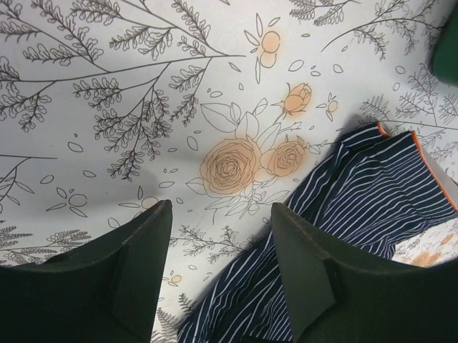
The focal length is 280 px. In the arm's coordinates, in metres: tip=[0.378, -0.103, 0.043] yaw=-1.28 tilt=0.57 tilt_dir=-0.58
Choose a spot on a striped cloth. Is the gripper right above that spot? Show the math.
Striped cloth: pixel (374, 194)
Where the gripper would land: (203, 185)
Gap right in the picture ≈ 0.132 m
Gap up in the picture ≈ -0.031 m
Picture right, in the arm's axes = (cos(yaw), sin(yaw)) = (cos(-1.28), sin(-1.28)) = (0.287, -0.958)
Picture up, in the arm's axes = (-sin(yaw), cos(yaw)) = (0.958, 0.287)
Move = gap right × picture right + gap up × picture up = 0.132 × (0.287, -0.958) + (-0.031) × (0.958, 0.287) = (0.008, -0.135) m
New position = tip + move = (0.378, -0.103) + (0.008, -0.135) = (0.386, -0.238) m
Distance to move = √(0.008² + (-0.135)²) = 0.135 m
Lined up (within 0.02 m)? 0.135 ≥ 0.02, so no
